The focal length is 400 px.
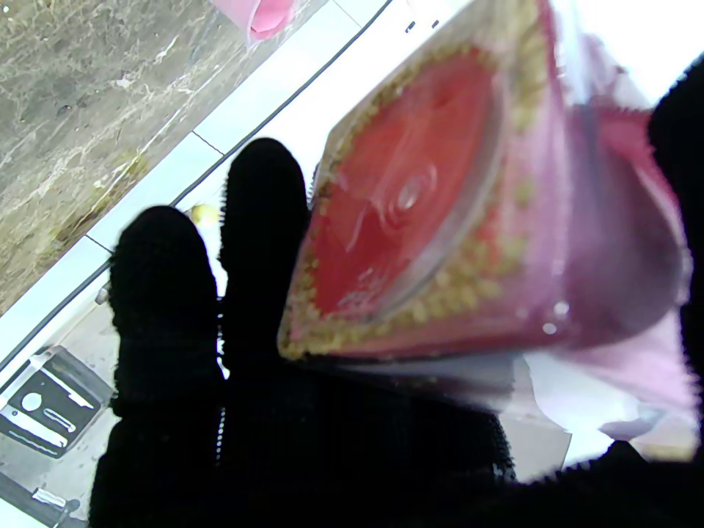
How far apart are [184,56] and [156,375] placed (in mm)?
389

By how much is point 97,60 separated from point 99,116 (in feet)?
0.204

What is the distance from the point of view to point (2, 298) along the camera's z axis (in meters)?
0.418

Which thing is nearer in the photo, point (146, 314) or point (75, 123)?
point (146, 314)

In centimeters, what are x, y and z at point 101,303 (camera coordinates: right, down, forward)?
(-34.0, 5.3, 56.5)

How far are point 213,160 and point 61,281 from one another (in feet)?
0.928

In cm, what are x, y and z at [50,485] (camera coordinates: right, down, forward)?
(-35.8, 26.4, 49.3)

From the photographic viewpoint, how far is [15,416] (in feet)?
1.655

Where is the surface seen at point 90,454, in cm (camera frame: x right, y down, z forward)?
(-32.1, 23.5, 51.1)

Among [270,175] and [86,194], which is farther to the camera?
[86,194]

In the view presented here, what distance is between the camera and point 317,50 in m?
0.821

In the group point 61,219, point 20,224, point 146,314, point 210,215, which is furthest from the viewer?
point 210,215

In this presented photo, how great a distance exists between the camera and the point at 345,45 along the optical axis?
84.9 cm

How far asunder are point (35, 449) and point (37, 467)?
0.067ft

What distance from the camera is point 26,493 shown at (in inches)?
19.15

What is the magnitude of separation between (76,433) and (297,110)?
612mm

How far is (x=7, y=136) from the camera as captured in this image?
0.270m

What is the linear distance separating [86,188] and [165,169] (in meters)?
0.261

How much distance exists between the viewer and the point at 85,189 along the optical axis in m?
0.409

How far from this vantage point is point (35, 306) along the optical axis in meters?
0.537

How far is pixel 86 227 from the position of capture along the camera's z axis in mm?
474

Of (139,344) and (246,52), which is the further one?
(246,52)

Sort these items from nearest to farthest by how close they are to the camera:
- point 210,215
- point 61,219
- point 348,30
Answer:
point 61,219 < point 210,215 < point 348,30
